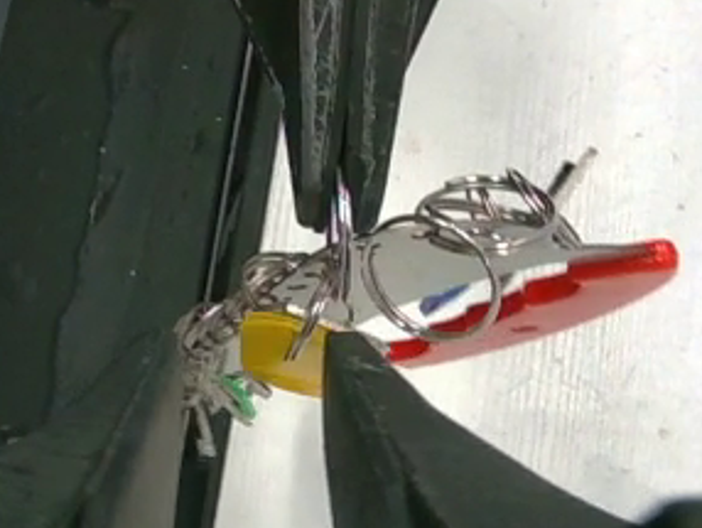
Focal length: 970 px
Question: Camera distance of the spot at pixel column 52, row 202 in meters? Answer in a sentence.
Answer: The spot at pixel column 52, row 202 sits about 0.484 m away.

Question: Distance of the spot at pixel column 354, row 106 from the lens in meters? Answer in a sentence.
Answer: It's 0.151 m away.

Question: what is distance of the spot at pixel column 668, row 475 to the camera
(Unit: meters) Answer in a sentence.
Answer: I'd say 0.439 m.

